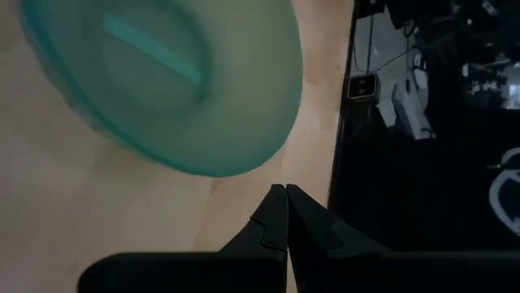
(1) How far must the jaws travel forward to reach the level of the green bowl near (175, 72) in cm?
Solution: roughly 12.1 cm
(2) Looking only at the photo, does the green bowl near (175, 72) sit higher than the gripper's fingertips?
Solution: yes
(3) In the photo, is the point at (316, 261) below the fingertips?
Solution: yes
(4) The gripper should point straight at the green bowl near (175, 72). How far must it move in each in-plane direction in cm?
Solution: left 7.9 cm, then up 4.1 cm
